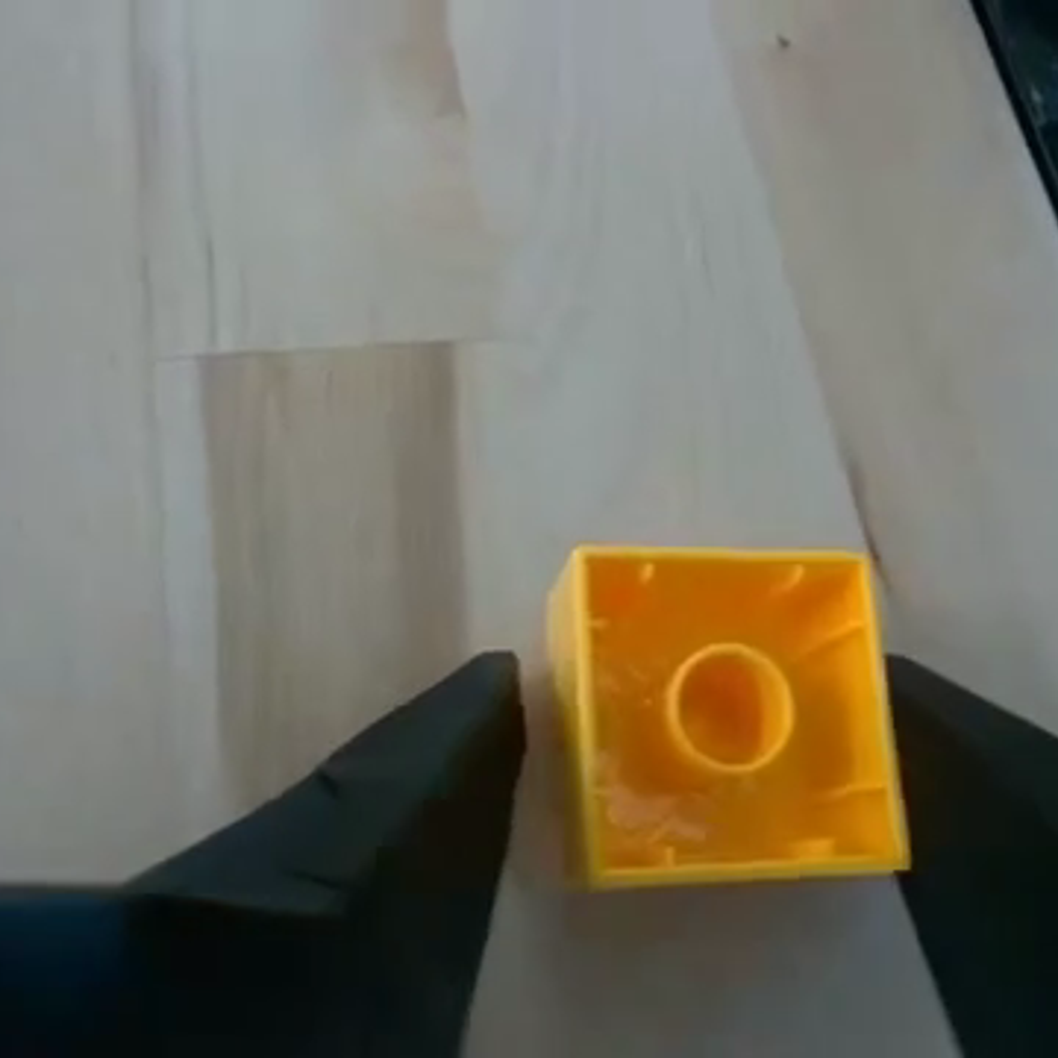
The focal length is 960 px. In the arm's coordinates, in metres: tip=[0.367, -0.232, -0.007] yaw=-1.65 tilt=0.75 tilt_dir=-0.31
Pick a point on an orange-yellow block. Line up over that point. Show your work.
Orange-yellow block: at (712, 642)
Spot straight below the gripper: (705, 704)
Gap right in the image: about -0.003 m
Gap up in the image: about 0.004 m
Image right, in the arm's axes = (cos(yaw), sin(yaw)) = (cos(-1.65), sin(-1.65)) = (-0.079, -0.997)
Image up, in the arm's axes = (-sin(yaw), cos(yaw)) = (0.997, -0.079)
Move = gap right * image right + gap up * image up = -0.003 * (-0.079, -0.997) + 0.004 * (0.997, -0.079) = (0.004, 0.003) m
Target = tip + move = (0.367, -0.232) + (0.004, 0.003) = (0.371, -0.229) m
Length of the move = sqrt(0.004^2 + 0.003^2) = 0.005 m
Lined up already (within 0.02 m)? 0.005 < 0.02, so yes
